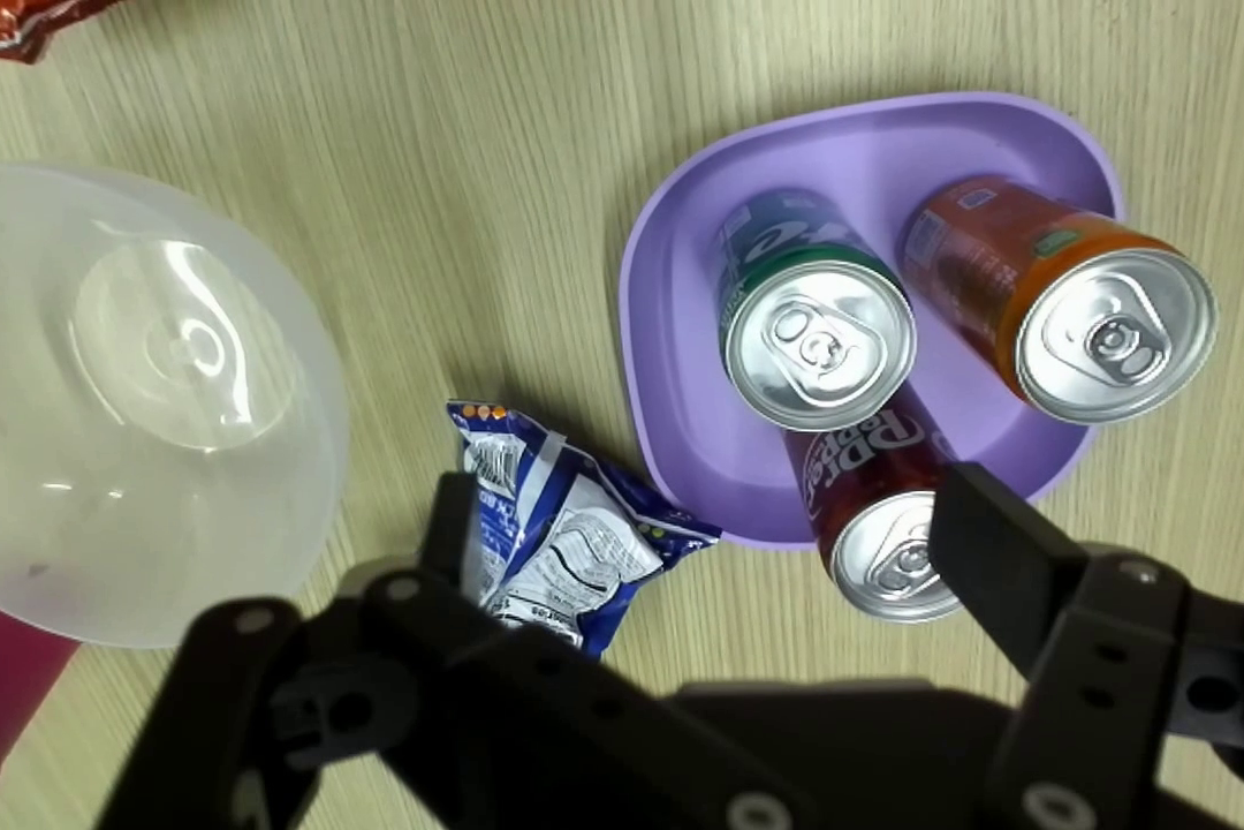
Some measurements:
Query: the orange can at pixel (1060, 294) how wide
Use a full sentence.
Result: The orange can at pixel (1060, 294) measures 2.4 inches across.
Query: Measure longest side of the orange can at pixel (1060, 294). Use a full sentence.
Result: The real-world length of the orange can at pixel (1060, 294) comes to approximately 4.5 inches.
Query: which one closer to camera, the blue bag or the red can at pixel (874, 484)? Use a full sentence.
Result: Of the blue bag and the red can at pixel (874, 484), the camera is closer to the red can.
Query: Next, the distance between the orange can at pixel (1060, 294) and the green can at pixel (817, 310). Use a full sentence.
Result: The green can at pixel (817, 310) lies at a distance from the orange can at pixel (1060, 294) of about 2.6 inches.
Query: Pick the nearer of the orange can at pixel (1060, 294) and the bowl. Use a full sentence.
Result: Weighing the orange can at pixel (1060, 294) against the bowl for camera distance, the nearer is the orange can.
